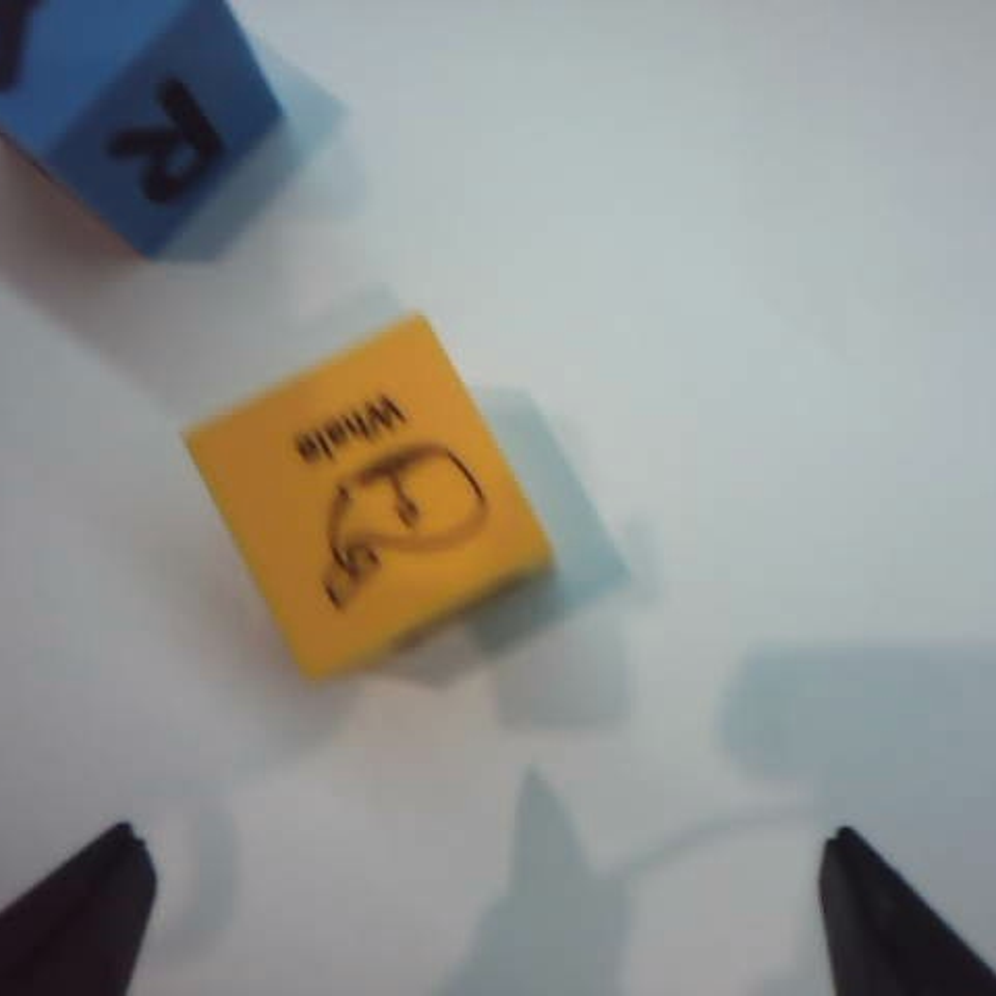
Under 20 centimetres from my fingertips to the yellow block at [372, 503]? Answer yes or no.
yes
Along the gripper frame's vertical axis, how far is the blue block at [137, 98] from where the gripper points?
up by 5.0 centimetres
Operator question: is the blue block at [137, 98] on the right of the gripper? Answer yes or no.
no
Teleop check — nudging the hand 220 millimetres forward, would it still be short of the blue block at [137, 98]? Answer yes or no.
no
